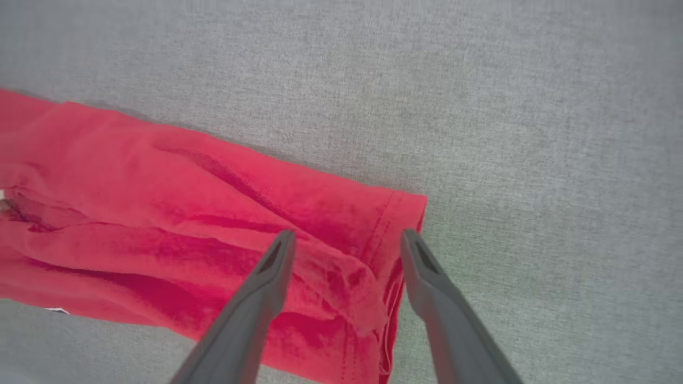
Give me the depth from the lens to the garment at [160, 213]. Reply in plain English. The range from the camera to the garment at [160, 213] is 14 cm.
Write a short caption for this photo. Gripper above a crumpled red garment
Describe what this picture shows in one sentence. A crumpled red piece of fabric, apparently a garment, lies on a plain grey surface, with two dark gripper fingers reaching in from the bottom edge.
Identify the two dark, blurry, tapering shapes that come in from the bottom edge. The gripper's fingers
